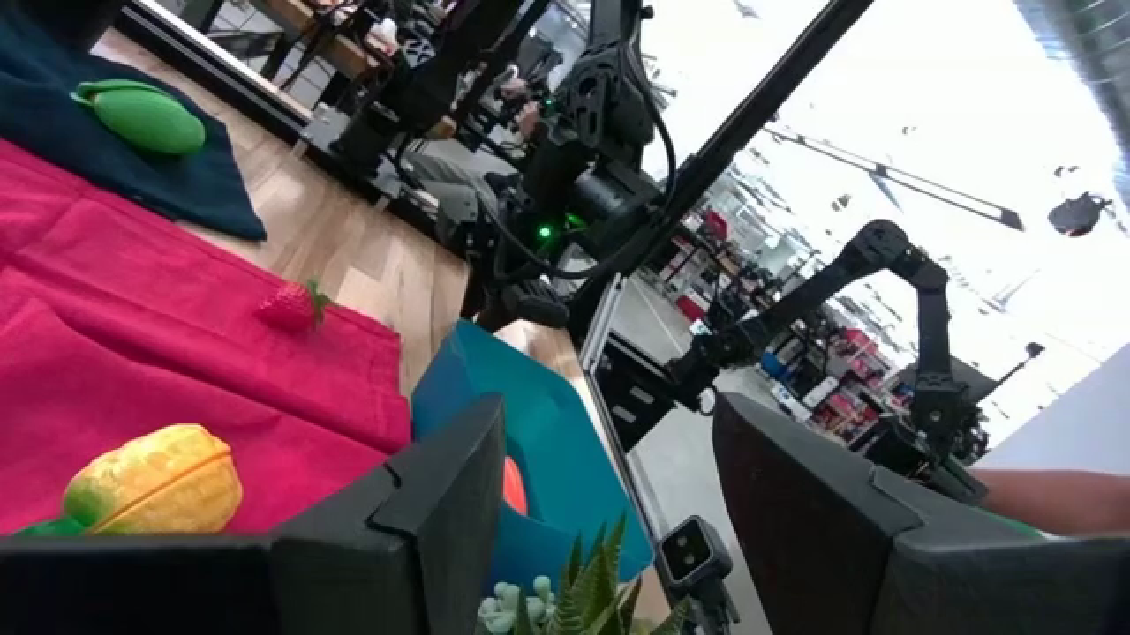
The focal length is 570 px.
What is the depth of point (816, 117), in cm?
417.9
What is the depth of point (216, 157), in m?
0.495
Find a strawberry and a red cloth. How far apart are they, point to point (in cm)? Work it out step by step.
Strawberry: at (292, 309), depth ≈ 38.5 cm
Red cloth: at (138, 351), depth ≈ 28.4 cm
Offset across the image ≈ 3.7 cm
Depth offset = 38.5 − 28.4 = 10.1 cm
Straight-line distance = √(offset across the image² + depth offset²) = √(3.7² + 10.1²) = 10.8 cm
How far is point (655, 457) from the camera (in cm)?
329.4
